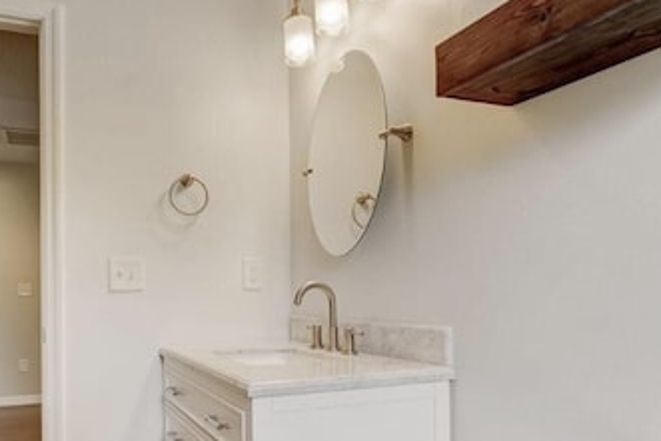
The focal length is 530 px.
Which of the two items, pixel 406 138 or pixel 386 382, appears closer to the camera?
pixel 386 382

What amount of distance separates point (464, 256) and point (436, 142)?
12.6 inches

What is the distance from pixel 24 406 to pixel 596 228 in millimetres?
5067

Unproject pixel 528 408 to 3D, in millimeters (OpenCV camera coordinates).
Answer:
(416, 414, 1183)

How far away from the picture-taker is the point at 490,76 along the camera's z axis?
116cm

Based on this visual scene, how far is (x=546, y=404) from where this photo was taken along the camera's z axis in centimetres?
115

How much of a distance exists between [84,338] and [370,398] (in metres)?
1.10

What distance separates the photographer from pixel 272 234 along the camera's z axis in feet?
7.16

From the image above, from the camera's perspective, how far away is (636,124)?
1063 mm

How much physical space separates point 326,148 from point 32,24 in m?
1.15

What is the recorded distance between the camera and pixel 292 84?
227 cm

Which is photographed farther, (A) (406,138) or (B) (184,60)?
(B) (184,60)

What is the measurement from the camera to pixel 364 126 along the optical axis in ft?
5.69

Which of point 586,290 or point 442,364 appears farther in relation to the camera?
point 442,364

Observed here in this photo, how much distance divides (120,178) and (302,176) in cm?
71

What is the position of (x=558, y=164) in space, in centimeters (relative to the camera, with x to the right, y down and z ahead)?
(44, -10, 119)

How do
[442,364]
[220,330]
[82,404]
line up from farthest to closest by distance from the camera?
[220,330]
[82,404]
[442,364]

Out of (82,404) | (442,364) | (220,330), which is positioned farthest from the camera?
(220,330)

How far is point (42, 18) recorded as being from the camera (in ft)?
6.03

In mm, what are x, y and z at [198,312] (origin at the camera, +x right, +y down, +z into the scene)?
(-524, 363, 1973)

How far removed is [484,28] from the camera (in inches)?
45.0

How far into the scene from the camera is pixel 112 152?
6.18 ft

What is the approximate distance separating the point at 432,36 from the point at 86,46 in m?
1.21
